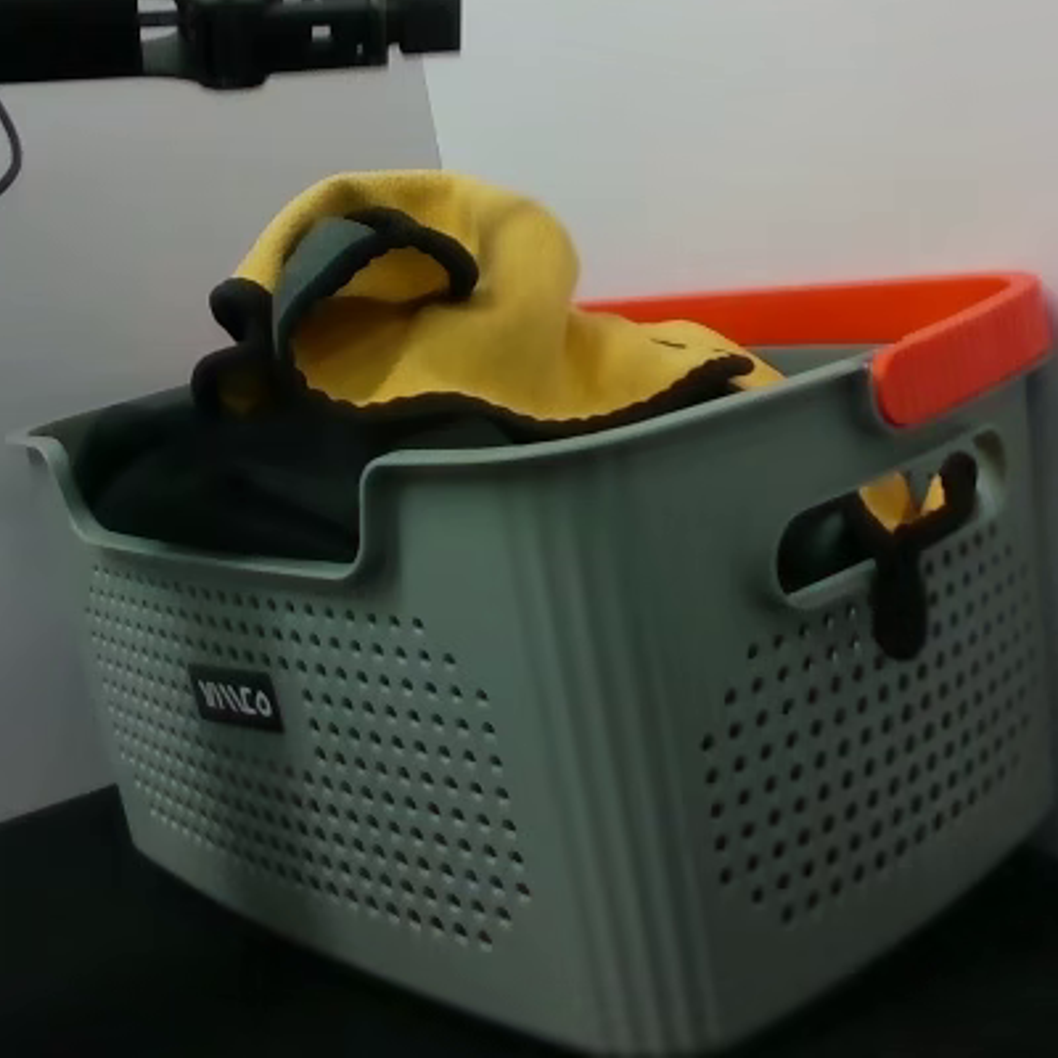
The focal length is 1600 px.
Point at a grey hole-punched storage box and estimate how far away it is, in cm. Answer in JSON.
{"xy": [601, 792], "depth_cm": 44.4}
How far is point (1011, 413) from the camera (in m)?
0.536
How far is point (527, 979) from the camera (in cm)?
48.0
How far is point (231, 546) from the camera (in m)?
0.518
